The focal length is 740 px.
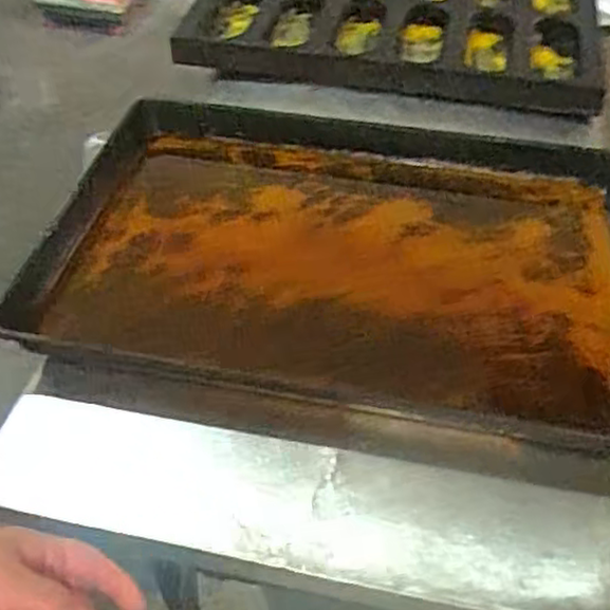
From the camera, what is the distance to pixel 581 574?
575 millimetres

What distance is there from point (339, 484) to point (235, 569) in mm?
109

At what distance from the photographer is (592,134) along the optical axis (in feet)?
3.36

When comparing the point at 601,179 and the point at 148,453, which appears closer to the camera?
the point at 148,453

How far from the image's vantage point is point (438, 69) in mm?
1029

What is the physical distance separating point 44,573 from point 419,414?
354 millimetres

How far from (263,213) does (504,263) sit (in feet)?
0.91

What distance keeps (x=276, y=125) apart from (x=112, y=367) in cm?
40.4

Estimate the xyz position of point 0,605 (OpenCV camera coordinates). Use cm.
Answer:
(-16.2, 16.0, 39.9)

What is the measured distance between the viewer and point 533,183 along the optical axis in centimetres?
90.9

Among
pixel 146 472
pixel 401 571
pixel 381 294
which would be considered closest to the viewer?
pixel 401 571

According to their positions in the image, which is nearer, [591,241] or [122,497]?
[122,497]

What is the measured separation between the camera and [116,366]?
709mm

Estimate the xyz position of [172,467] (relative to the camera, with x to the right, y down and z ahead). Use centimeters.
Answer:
(-11.5, 14.2, 64.9)

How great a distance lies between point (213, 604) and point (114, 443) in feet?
2.31

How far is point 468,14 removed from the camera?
1.14 metres

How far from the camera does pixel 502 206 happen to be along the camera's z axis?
0.90 m

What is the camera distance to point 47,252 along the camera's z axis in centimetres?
82.1

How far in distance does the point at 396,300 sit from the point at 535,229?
20.1 cm

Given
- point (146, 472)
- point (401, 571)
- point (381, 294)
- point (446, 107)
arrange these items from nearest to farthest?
1. point (401, 571)
2. point (146, 472)
3. point (381, 294)
4. point (446, 107)

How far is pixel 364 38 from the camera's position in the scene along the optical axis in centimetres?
115.4

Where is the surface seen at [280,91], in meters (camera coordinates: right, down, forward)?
(-0.033, -0.293, 1.019)
